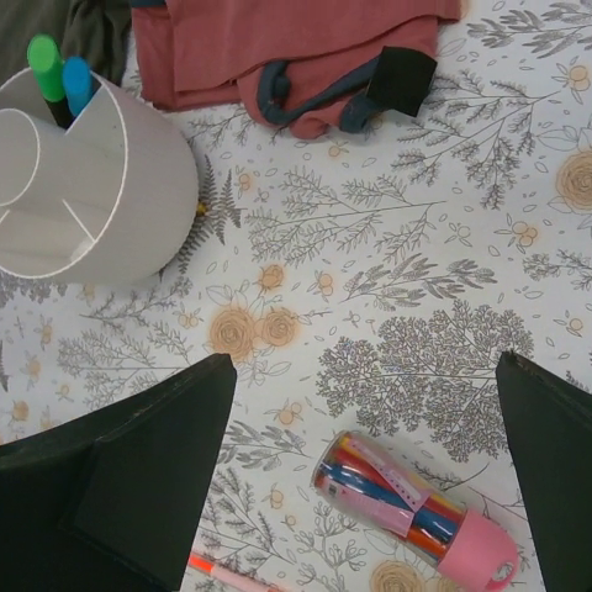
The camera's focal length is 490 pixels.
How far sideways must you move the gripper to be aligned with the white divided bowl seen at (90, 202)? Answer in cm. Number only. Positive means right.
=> -19.0
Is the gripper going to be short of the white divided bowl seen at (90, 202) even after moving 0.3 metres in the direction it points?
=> No.
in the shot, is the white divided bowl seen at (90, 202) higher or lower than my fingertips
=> Higher.
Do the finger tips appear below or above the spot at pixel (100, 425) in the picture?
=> Above.
